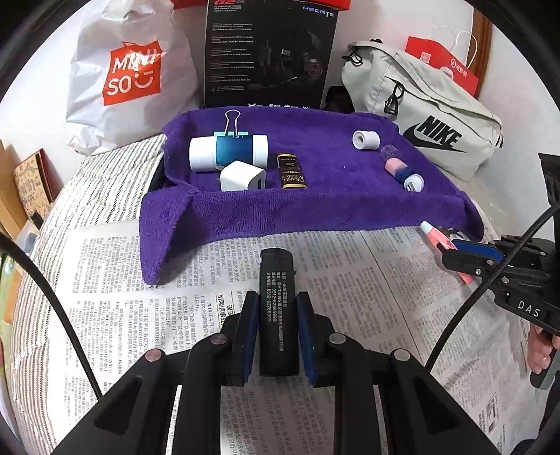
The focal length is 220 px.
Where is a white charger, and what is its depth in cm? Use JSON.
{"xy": [243, 177], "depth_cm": 15.9}
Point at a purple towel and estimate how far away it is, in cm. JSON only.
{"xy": [315, 214], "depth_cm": 15.5}
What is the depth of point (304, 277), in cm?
14.5
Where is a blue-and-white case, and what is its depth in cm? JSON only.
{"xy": [229, 151], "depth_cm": 18.0}
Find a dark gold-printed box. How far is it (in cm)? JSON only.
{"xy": [292, 172], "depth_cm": 19.6}
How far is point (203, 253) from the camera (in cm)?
14.9
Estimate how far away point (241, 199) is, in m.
0.136
